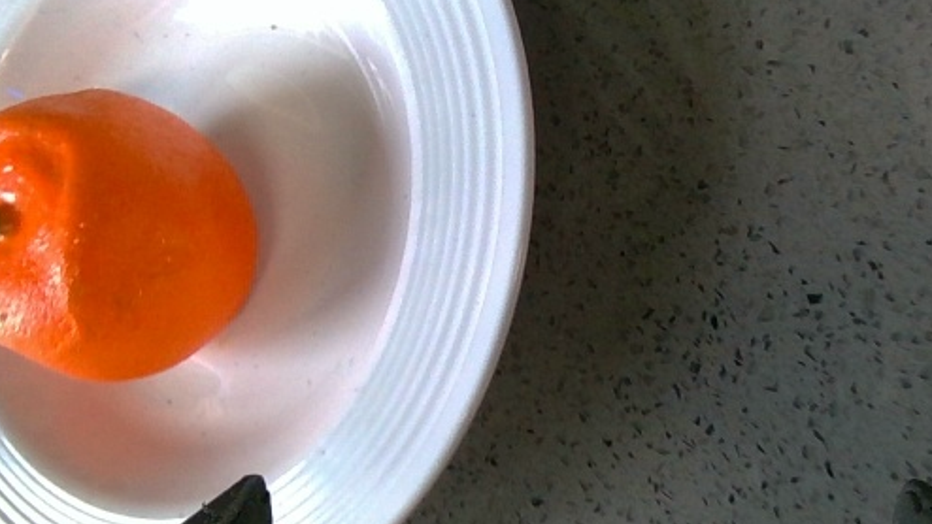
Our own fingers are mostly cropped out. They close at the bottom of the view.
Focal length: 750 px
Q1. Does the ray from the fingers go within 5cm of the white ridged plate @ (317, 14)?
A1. nope

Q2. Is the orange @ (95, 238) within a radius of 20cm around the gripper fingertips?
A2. yep

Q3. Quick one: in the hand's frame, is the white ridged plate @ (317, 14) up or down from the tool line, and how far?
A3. Up 43mm.

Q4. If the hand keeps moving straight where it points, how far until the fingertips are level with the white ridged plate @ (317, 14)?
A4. Approximately 141mm.

